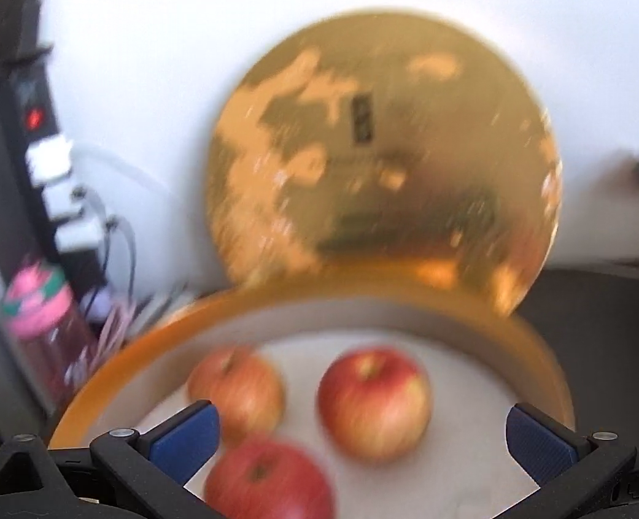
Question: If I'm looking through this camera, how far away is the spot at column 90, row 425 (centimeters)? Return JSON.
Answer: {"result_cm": 32.8}

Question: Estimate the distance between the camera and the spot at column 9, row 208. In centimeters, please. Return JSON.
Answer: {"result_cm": 48.5}

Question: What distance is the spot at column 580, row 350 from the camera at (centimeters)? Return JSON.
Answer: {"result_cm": 37.5}

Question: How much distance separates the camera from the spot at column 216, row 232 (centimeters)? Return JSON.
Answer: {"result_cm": 49.7}

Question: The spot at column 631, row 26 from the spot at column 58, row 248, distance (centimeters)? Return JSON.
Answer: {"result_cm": 74.4}

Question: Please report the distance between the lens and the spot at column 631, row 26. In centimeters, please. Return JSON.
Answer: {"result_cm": 38.3}

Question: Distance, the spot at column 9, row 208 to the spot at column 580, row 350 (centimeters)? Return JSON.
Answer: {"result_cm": 66.9}

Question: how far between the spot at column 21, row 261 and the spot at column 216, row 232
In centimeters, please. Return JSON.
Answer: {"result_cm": 27.3}

